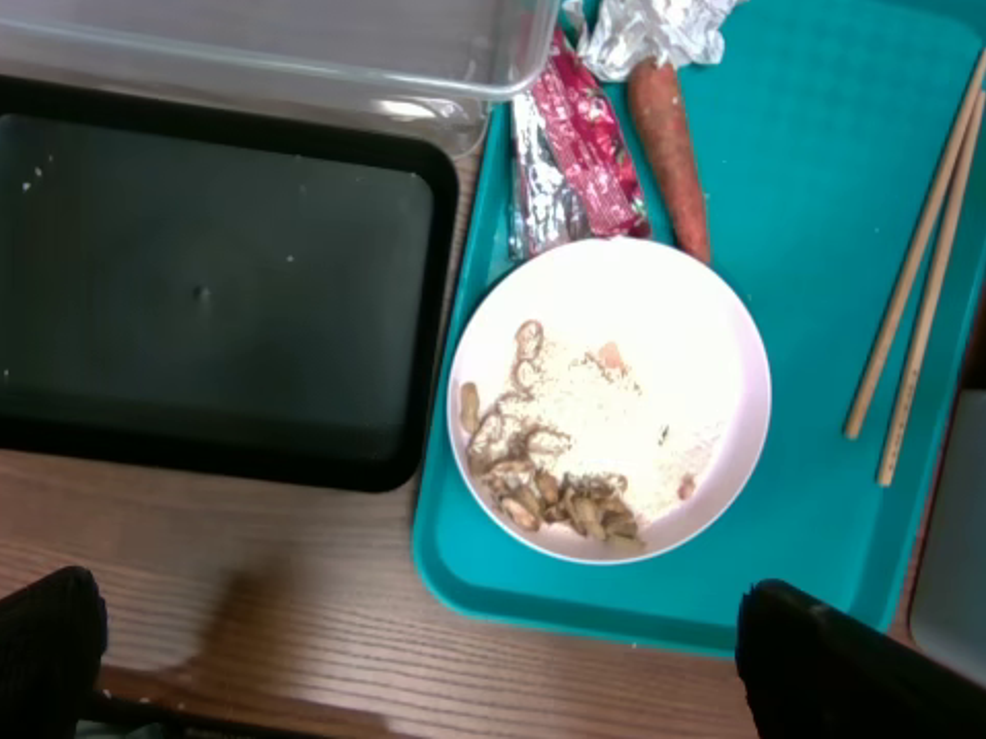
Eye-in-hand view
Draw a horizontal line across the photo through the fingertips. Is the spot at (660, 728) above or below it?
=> below
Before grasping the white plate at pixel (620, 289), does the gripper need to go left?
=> no
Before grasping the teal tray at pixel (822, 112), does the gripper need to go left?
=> no
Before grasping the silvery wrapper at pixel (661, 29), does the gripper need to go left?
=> no
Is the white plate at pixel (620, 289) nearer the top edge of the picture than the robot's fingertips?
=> yes
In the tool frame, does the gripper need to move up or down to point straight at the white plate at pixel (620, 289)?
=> down
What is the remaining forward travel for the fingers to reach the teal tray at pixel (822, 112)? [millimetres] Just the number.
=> 346
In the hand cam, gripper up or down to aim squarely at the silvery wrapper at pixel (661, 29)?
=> up
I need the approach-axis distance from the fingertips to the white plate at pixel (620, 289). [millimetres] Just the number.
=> 293
